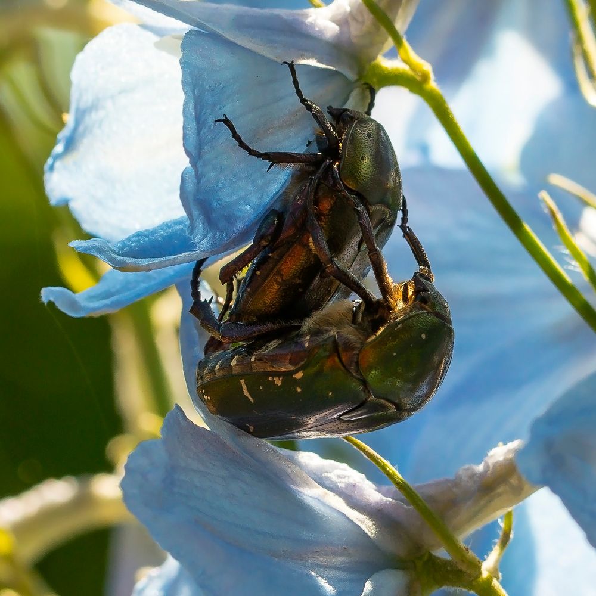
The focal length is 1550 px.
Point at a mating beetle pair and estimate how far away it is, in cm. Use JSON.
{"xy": [301, 314], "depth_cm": 10.5}
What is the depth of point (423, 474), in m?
0.13
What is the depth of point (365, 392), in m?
0.10
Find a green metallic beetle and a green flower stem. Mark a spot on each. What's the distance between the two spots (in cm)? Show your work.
Green metallic beetle: pixel (313, 229), depth ~ 10.3 cm
Green flower stem: pixel (424, 511), depth ~ 10.1 cm
Gap in the image plane ~ 2.0 cm
Depth gap = 10.3 - 10.1 = 0.2 cm
Total distance = sqrt(gap in the image plane**2 + depth gap**2) = sqrt(2.0**2 + 0.2**2) = 2.0 cm
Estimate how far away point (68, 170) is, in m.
0.12
